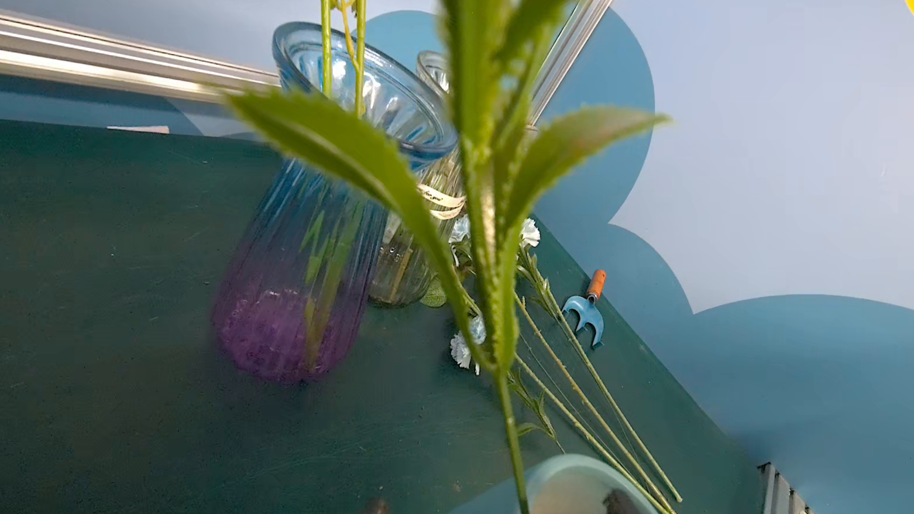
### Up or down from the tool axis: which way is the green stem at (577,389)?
down

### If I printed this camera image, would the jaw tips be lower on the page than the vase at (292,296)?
yes

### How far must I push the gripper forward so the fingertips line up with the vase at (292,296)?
15.7 centimetres

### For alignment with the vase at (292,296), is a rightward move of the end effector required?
no

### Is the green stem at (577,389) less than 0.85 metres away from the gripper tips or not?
yes

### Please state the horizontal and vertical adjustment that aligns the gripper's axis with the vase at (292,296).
left 13.2 centimetres / down 3.9 centimetres

